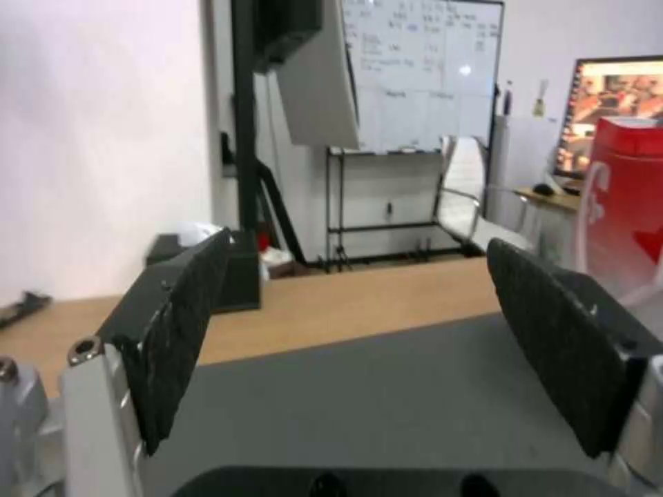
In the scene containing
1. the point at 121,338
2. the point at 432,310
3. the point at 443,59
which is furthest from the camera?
the point at 443,59

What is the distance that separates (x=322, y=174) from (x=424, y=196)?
1089 mm

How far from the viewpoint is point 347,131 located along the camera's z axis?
1804 millimetres

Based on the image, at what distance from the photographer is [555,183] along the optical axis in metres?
1.745

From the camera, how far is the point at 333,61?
1635 mm

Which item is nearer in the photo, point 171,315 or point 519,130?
point 171,315

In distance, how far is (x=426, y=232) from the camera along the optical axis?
3424 millimetres

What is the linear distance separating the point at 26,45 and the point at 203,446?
0.611 m

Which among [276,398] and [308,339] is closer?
[276,398]

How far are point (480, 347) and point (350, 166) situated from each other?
2.613 m

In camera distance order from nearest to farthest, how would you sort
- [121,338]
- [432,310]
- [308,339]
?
[121,338] < [308,339] < [432,310]

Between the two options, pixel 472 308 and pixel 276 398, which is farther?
pixel 472 308

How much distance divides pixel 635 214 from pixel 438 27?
2.948 meters

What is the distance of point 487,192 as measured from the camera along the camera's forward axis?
339.0 centimetres

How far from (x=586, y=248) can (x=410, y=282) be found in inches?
15.04

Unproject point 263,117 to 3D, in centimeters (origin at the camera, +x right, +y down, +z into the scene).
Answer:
(-55.5, -82.8, 277.5)

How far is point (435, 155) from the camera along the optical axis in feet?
10.929

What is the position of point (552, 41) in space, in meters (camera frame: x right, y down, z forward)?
(2.200, -1.545, 3.276)

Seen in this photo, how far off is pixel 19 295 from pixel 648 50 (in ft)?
17.420

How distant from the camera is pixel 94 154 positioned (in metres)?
0.636

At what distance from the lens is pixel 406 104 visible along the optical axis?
297.7 centimetres

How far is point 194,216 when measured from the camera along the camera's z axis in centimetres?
70.9

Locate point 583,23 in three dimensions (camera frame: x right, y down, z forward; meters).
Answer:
(2.538, -1.708, 3.323)
